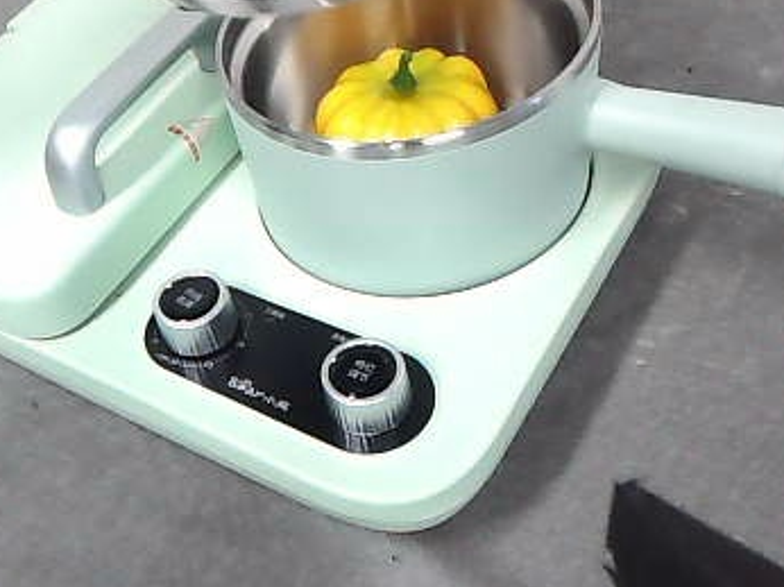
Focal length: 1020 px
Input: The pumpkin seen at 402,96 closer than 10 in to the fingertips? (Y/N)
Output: N
